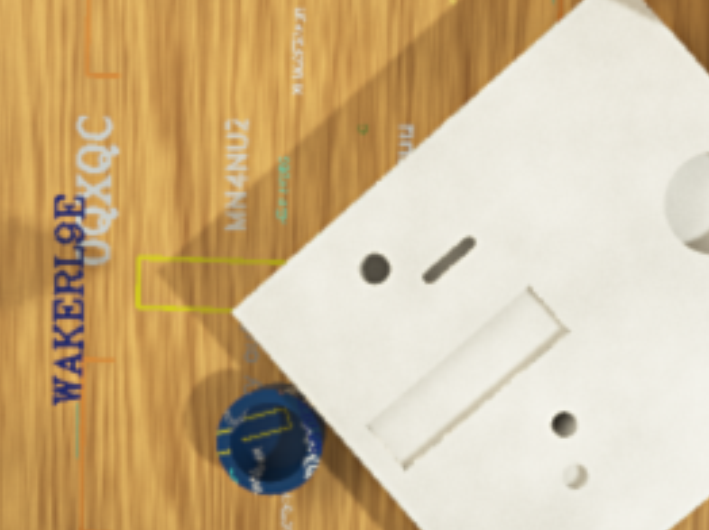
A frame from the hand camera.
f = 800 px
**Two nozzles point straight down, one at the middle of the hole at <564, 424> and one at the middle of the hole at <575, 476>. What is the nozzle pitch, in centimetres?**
1.7

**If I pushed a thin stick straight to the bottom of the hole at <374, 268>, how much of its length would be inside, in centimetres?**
1.5

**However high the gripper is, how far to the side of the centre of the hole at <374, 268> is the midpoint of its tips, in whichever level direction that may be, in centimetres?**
4.7

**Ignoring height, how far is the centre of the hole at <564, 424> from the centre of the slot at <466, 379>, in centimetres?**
3.4

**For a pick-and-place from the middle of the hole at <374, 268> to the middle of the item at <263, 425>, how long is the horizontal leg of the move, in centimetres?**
7.5

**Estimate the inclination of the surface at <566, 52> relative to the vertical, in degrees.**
90

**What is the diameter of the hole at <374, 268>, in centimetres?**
1.0

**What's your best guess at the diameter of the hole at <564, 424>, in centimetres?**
0.9

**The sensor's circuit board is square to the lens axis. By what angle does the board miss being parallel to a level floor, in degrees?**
6

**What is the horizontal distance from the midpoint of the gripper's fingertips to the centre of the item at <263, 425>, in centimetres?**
5.2

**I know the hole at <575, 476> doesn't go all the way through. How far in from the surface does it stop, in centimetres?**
0.3

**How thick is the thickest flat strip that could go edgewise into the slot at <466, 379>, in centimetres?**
2.0

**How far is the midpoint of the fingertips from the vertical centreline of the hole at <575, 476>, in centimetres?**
5.8

